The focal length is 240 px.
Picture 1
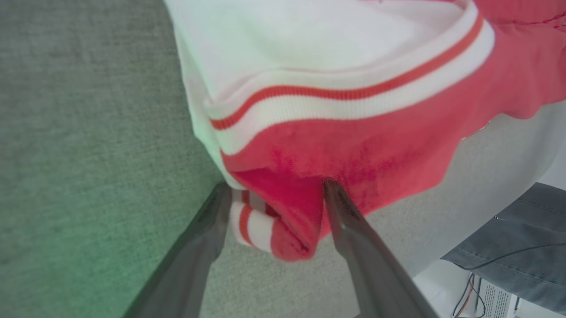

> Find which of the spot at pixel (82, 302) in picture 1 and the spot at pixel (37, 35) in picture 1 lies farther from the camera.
spot at pixel (82, 302) in picture 1
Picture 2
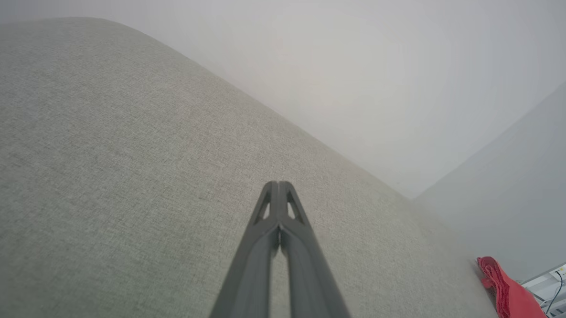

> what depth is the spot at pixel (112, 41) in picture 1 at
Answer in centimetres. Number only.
6.5
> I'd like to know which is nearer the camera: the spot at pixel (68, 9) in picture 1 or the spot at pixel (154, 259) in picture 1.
spot at pixel (68, 9) in picture 1
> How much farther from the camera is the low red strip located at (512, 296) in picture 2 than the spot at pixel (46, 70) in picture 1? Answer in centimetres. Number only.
33.9
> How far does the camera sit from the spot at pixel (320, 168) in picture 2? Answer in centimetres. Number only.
37.5
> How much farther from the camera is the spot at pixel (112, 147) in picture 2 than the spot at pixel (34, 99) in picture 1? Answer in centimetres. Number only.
14.2
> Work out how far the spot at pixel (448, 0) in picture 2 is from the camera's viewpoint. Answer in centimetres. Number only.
50.2
